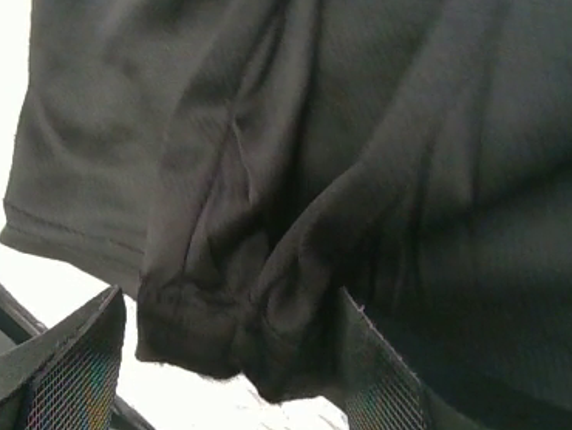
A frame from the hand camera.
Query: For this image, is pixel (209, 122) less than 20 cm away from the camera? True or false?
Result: true
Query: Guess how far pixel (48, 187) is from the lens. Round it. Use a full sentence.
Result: In camera coordinates, pixel (48, 187) has a depth of 19 cm.
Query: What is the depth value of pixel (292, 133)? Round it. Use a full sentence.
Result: The distance from the camera to pixel (292, 133) comes out to 15 cm.
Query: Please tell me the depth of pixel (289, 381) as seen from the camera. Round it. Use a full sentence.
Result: The distance from the camera to pixel (289, 381) is 16 cm.
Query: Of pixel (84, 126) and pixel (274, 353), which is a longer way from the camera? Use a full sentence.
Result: Out of pixel (84, 126) and pixel (274, 353), the one further from the camera is pixel (84, 126).
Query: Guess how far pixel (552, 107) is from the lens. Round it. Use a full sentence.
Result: Measured from the camera, pixel (552, 107) is 12 cm away.
